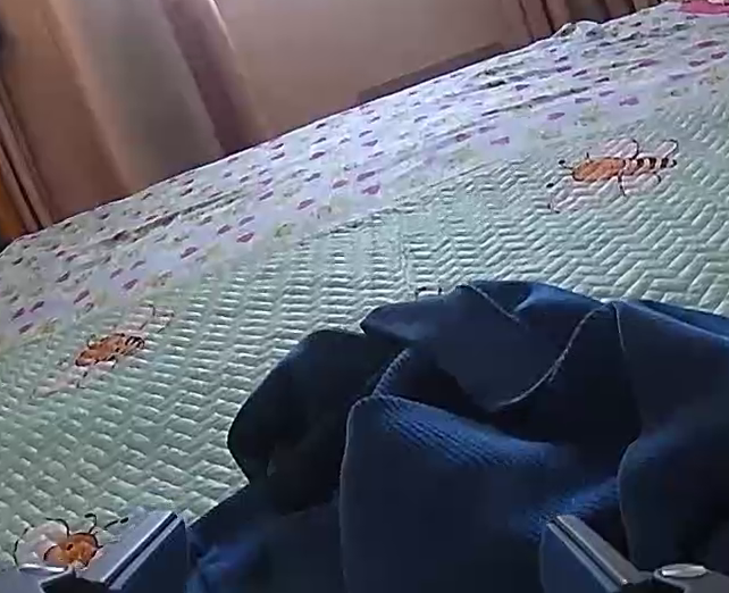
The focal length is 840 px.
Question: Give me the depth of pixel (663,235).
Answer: 68.2 cm.

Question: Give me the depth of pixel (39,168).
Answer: 246.8 cm.

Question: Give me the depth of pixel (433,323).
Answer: 46.1 cm.

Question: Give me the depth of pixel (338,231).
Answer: 101.8 cm.

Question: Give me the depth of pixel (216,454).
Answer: 62.1 cm.

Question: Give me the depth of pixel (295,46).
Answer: 255.9 cm.

